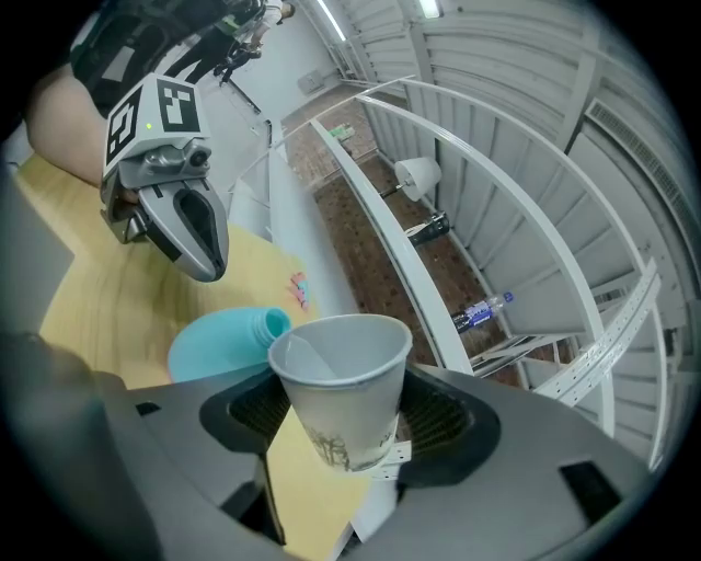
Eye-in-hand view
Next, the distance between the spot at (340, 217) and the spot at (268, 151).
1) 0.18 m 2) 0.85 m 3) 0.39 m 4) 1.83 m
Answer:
2)
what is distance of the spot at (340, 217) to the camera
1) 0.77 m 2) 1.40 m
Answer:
2)
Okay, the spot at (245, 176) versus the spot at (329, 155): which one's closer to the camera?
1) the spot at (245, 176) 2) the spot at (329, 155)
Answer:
1)
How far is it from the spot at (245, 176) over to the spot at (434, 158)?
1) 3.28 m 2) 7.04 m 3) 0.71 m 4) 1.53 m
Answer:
4)
